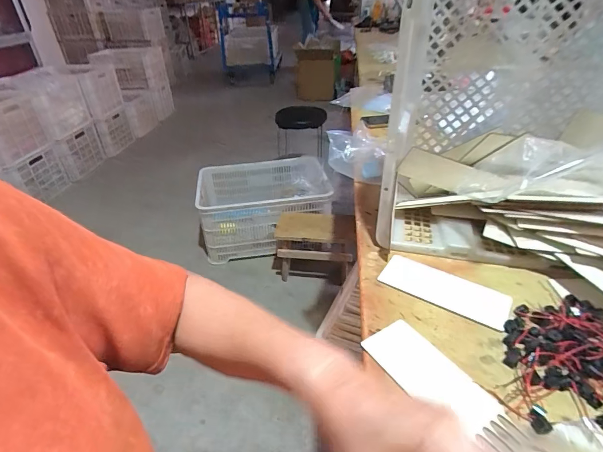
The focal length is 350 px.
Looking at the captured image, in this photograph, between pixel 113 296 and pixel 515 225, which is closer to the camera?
pixel 113 296

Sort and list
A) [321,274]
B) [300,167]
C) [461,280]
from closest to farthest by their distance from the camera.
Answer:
[461,280] < [321,274] < [300,167]

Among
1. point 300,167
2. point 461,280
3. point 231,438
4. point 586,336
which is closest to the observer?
point 586,336

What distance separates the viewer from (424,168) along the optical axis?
567 mm

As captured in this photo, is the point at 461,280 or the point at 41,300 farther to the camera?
the point at 461,280

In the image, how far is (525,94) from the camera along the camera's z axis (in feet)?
1.740

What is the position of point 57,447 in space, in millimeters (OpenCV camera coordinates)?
(-143, 130, 191)

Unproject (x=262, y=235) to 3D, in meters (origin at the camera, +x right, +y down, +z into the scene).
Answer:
(-0.184, 0.044, 1.584)

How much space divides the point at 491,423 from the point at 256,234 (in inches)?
51.73

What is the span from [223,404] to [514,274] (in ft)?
3.102

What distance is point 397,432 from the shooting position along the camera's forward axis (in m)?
0.196

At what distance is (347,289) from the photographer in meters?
1.194

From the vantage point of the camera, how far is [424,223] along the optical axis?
574 mm

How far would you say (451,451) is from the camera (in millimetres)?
185

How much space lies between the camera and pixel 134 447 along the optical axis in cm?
25.1

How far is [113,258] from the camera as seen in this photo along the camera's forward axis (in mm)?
277

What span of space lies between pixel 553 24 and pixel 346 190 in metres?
1.624

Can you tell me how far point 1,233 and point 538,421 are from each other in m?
0.440

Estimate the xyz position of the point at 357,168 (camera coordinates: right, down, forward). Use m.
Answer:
(0.112, -0.117, 0.715)

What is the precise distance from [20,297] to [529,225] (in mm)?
558

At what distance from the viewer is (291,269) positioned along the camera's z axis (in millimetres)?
1574

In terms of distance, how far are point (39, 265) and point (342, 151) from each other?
597 mm

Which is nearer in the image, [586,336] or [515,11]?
[586,336]
